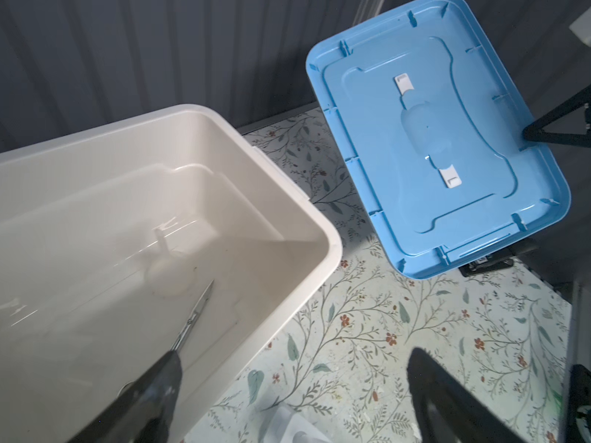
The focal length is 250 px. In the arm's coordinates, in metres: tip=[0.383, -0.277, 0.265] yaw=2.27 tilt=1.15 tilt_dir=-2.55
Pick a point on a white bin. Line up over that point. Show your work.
White bin: pixel (68, 297)
Spot straight below the gripper: (242, 410)
Error right in the picture ≈ -0.216 m
Error up in the picture ≈ 0.101 m
Picture right, in the arm's axes = (cos(yaw), sin(yaw)) = (cos(2.27), sin(2.27)) = (-0.644, 0.765)
Picture up, in the arm's axes = (-sin(yaw), cos(yaw)) = (-0.765, -0.644)
Move = error right * picture right + error up * picture up = -0.216 * (-0.644, 0.765) + 0.101 * (-0.765, -0.644) = (0.062, -0.230) m
Goal = tip + move = (0.383, -0.277) + (0.062, -0.230) = (0.445, -0.507) m
Length of the move = sqrt(0.062^2 + (-0.230)^2) = 0.238 m
Already lined up (within 0.02 m)? 0.238 >= 0.02, so no
